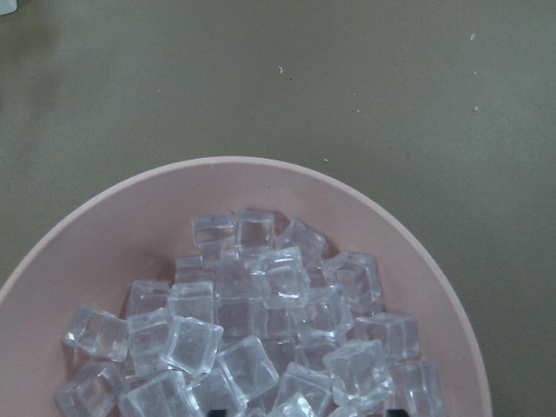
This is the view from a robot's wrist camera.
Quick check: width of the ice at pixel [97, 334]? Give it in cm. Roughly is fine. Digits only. 3
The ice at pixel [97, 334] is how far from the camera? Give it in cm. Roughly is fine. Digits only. 20
